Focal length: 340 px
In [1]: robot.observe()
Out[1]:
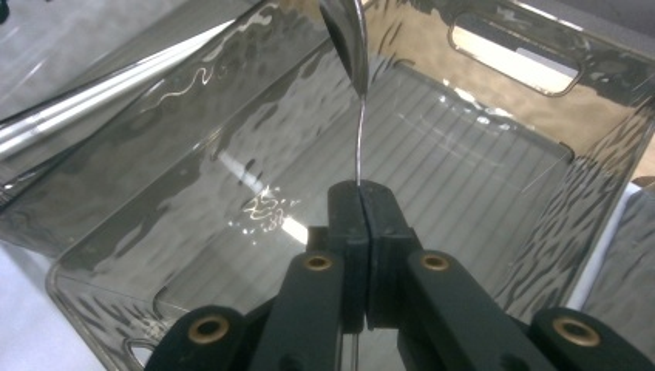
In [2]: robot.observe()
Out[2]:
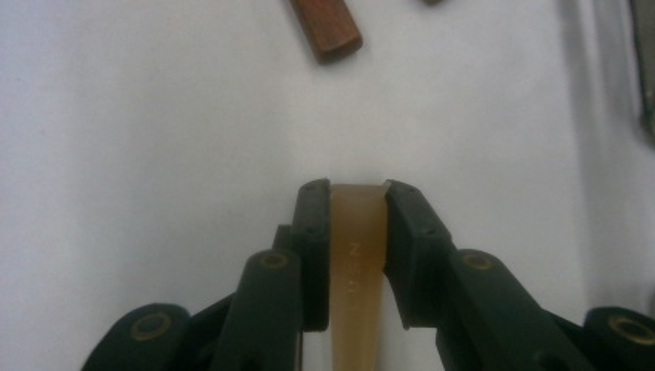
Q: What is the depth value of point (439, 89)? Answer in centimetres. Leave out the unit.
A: 11.8
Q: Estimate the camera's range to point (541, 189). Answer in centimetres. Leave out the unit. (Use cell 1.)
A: 22.0
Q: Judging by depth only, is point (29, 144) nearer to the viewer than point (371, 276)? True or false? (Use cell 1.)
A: false
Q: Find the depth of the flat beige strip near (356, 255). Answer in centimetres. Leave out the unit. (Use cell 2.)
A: 8.5
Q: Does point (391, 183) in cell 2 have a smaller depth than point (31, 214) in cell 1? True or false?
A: true
